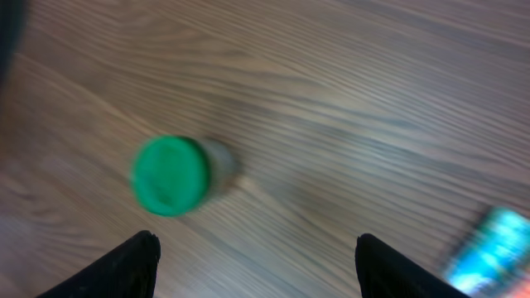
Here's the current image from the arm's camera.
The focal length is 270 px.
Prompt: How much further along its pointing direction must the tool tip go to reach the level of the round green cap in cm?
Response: ~11.1 cm

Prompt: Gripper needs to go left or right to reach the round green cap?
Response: Left

